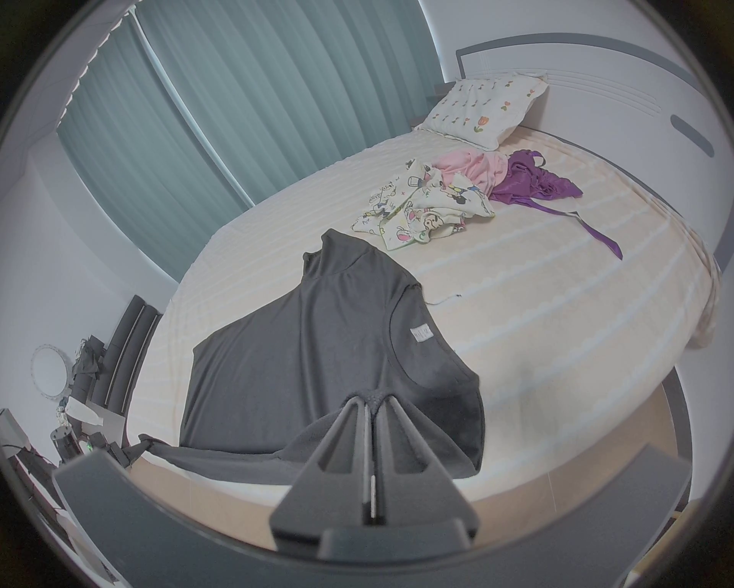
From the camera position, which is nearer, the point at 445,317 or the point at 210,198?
the point at 445,317

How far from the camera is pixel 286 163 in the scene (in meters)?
1.30

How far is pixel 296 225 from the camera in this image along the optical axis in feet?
2.21

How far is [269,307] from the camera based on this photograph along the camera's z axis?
16.98 inches

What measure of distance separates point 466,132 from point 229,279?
1.10 metres

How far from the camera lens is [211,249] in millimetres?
1019

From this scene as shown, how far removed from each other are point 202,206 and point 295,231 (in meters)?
1.54

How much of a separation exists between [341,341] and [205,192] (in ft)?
6.26

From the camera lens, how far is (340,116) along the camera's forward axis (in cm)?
111.1

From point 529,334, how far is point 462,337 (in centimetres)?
9.4

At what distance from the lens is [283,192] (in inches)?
43.00

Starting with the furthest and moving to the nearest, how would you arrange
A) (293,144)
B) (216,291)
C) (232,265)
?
(293,144) → (232,265) → (216,291)

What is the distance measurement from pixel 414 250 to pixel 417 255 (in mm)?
16

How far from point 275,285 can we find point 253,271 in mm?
171

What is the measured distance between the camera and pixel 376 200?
1.717 ft

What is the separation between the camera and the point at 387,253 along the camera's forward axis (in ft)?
1.32

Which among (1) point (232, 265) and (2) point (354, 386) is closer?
(2) point (354, 386)

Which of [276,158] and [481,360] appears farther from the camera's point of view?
[276,158]

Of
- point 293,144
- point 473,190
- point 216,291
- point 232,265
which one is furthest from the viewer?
point 293,144

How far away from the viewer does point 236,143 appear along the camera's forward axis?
1089 mm

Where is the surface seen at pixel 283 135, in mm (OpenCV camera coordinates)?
(-604, -1155, 1139)

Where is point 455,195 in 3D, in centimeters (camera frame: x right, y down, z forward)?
(17.1, -19.1, 33.9)

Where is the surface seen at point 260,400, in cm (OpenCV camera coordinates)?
(-18.4, 18.5, 29.5)
